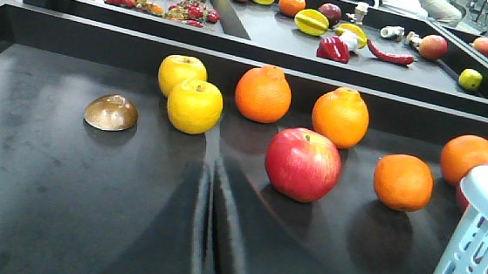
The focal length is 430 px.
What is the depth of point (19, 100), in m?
0.607
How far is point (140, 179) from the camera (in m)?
0.522
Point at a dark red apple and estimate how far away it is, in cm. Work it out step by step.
Location: (433, 48)
Edge pixels: (433, 35), (433, 59)
Apparent span = 59 - 35 = 24 px
Real span: about 7.5 cm
Distance from the camera = focal length * real span / apparent span = 430 * 7.5 / 24 = 134.4 cm
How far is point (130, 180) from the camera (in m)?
0.515
